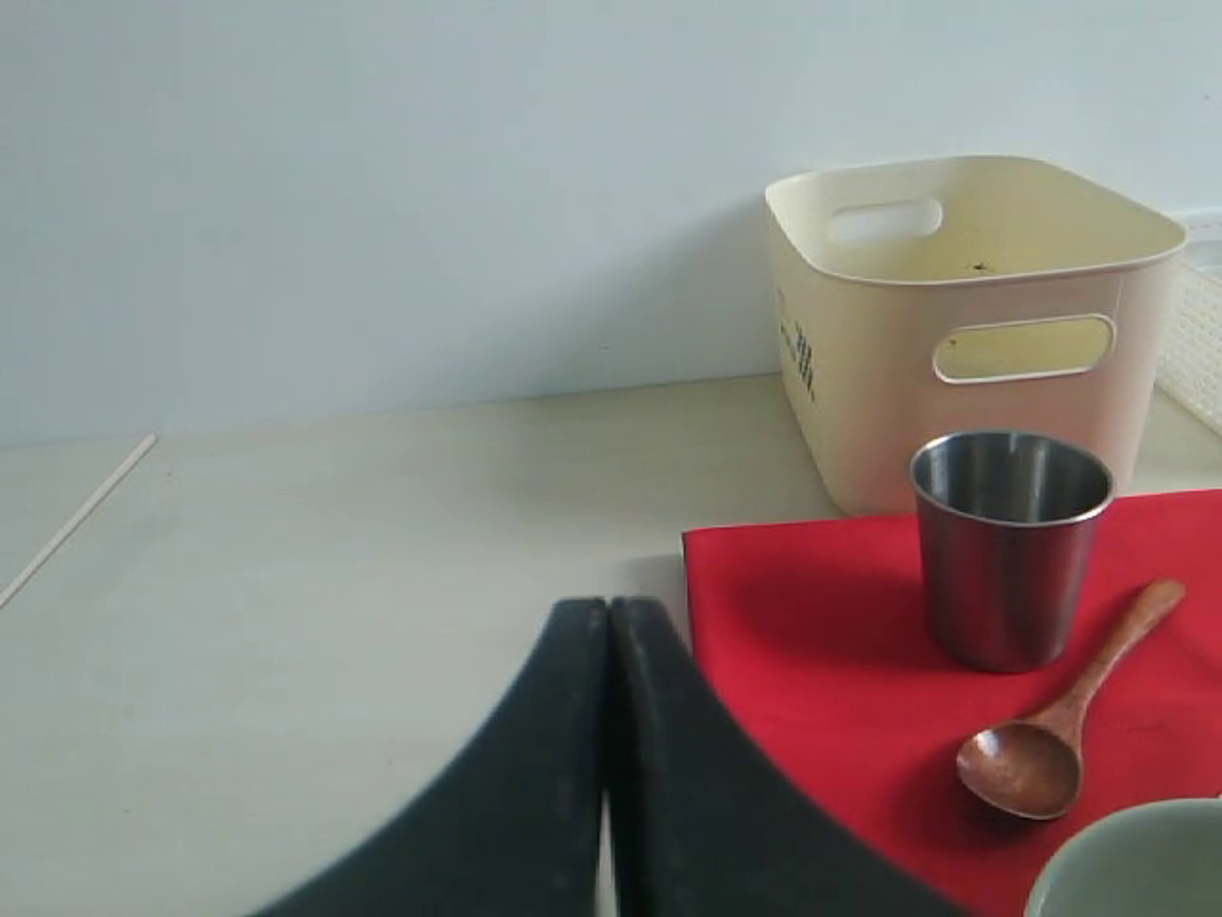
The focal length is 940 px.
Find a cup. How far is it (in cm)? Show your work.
Location: (1012, 501)
Edges: (1011, 430), (1011, 671)
Apparent span = 671 - 430 = 241 px
Real span ~ 9.7 cm
Distance = focal length * real span / apparent span = 940 * 9.7 / 241 = 37.8 cm
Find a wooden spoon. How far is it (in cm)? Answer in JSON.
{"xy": [1024, 765], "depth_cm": 32.6}
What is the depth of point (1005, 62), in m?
0.584
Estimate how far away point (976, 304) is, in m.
0.413
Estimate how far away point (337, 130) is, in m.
0.599
